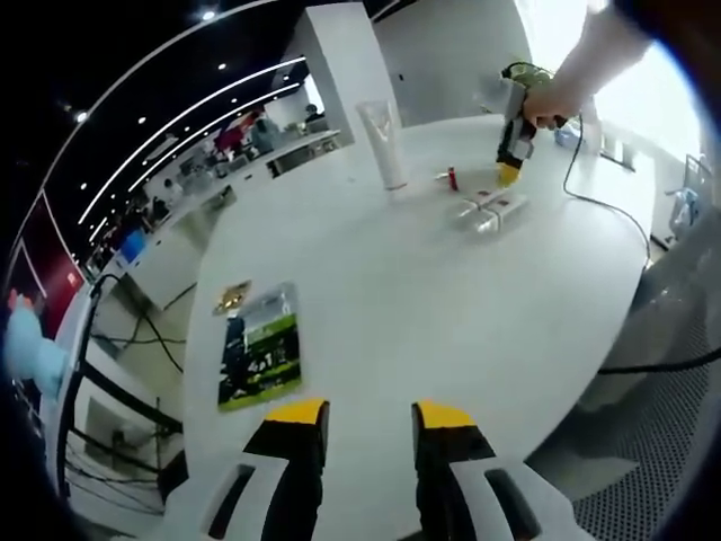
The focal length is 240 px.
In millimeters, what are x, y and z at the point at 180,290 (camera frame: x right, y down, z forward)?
(-2190, -34, 2091)

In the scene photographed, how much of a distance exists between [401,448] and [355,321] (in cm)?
13.0

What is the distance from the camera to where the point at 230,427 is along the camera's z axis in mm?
184

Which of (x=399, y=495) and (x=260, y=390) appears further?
(x=260, y=390)

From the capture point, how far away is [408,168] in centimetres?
51.9

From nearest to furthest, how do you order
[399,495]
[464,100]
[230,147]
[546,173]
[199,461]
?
1. [399,495]
2. [199,461]
3. [546,173]
4. [464,100]
5. [230,147]

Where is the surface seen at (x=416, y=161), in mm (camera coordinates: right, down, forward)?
(116, -343, 548)

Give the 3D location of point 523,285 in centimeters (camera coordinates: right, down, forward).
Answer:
(15.5, -0.8, 20.9)

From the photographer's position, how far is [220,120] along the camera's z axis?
10.180 feet

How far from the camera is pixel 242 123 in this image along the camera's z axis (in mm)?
3239

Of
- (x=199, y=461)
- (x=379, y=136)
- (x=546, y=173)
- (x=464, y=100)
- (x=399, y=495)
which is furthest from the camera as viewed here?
(x=464, y=100)

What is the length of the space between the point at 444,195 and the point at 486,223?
0.142 meters

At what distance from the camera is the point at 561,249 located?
8.78 inches

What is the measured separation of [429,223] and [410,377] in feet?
0.733

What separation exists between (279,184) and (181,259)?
2.044 m

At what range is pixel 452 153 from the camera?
0.546m

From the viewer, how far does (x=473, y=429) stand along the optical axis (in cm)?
8.0

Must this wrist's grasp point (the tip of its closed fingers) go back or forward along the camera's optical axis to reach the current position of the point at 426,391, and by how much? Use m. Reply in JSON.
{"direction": "forward", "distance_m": 0.046}

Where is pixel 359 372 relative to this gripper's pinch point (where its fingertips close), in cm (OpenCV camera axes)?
(-0.8, 1.8, 7.4)

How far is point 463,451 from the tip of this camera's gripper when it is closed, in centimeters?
6.7

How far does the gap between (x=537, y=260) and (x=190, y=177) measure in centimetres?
501.1

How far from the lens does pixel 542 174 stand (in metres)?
0.368

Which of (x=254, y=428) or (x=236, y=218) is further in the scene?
(x=236, y=218)

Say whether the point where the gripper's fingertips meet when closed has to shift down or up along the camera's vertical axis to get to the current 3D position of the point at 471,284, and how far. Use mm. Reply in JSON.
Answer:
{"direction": "up", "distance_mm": 59}

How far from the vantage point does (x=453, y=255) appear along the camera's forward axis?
0.875ft

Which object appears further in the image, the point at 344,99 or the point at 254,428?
the point at 344,99

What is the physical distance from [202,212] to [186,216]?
0.410 m
